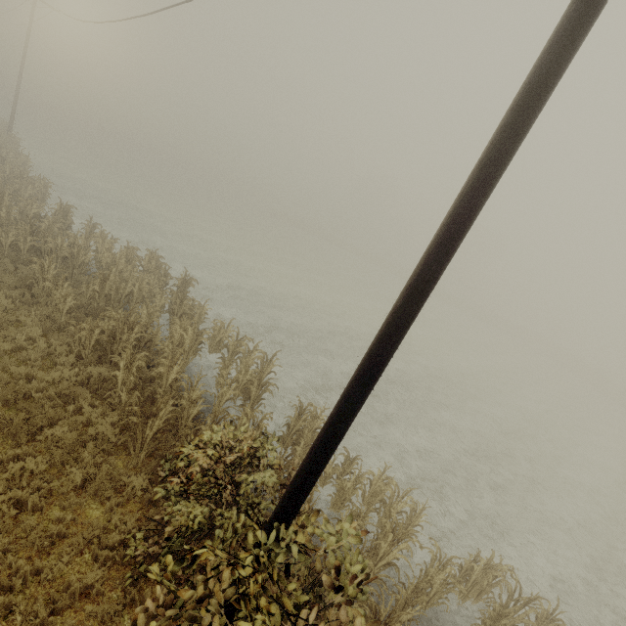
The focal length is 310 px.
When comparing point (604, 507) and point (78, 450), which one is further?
point (604, 507)

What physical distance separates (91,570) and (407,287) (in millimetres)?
7096

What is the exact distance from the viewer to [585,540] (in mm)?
12141

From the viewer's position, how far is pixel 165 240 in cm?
2397

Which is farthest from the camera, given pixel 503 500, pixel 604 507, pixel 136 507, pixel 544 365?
pixel 544 365

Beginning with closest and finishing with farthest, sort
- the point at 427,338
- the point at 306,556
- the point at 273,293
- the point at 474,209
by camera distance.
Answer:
the point at 474,209 < the point at 306,556 < the point at 273,293 < the point at 427,338

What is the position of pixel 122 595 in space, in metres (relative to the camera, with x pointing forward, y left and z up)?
(5.30, 3.22, -4.78)

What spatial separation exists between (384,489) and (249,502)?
4.70 metres

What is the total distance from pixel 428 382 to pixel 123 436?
17.2 m

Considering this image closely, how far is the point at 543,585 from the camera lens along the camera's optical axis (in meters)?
9.35

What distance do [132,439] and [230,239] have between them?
28.9 metres

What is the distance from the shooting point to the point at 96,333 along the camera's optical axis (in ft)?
29.4

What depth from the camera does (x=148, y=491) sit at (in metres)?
6.75

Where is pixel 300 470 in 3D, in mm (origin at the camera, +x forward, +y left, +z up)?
(3617, 141, -1826)

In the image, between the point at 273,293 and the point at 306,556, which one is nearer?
the point at 306,556

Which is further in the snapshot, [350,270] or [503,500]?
[350,270]
